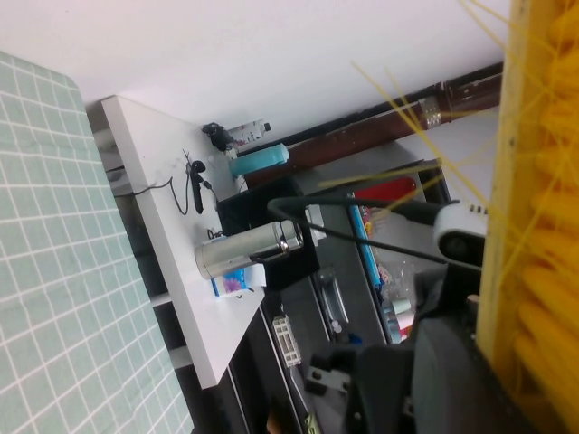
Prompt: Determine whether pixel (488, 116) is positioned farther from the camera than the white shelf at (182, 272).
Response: Yep

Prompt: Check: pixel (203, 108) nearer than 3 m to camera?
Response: Yep

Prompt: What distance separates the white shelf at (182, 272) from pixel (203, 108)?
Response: 0.57 m

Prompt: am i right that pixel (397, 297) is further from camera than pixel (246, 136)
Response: Yep

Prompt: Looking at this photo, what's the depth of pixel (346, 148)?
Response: 2.98 m

